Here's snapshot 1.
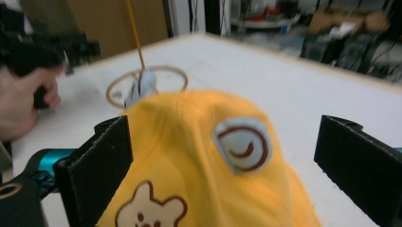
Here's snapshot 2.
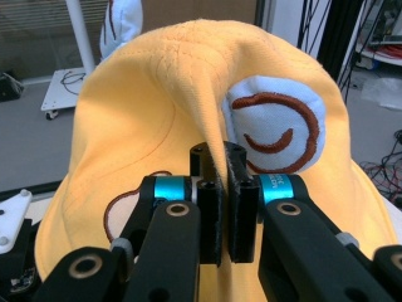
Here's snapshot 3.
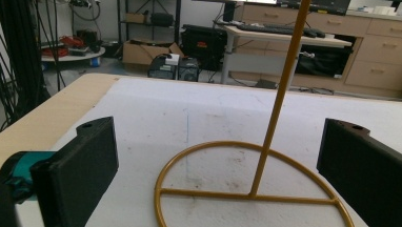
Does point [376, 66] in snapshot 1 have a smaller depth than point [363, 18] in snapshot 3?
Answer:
Yes.
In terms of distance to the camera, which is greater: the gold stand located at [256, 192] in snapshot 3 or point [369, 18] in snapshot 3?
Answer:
point [369, 18] in snapshot 3
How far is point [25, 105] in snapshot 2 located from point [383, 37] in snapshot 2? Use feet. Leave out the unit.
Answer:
10.6
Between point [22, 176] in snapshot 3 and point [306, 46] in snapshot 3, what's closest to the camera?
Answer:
point [22, 176] in snapshot 3
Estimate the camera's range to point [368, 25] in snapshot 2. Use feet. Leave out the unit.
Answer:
8.5
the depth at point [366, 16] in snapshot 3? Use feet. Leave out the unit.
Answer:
8.3
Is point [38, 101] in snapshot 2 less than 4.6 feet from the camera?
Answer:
No.
